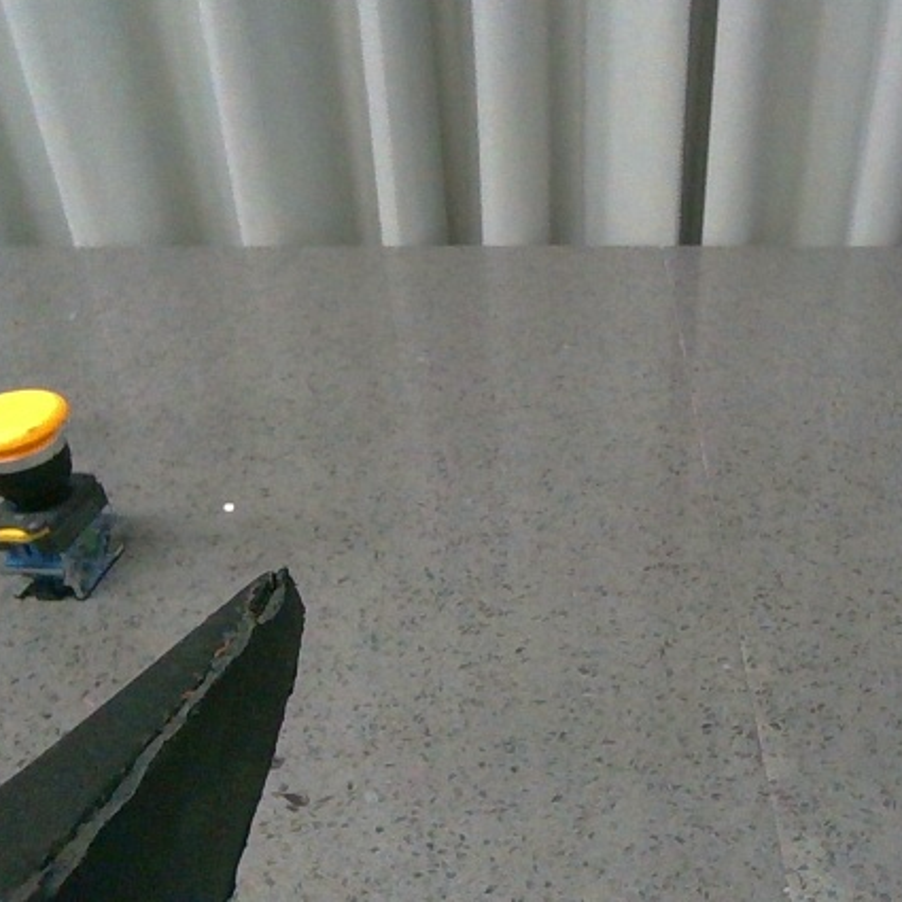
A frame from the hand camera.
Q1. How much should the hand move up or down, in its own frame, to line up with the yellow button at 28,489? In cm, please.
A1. 11 cm down

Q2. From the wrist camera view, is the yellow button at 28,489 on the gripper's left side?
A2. Yes

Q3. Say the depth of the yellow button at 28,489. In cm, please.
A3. ~31 cm

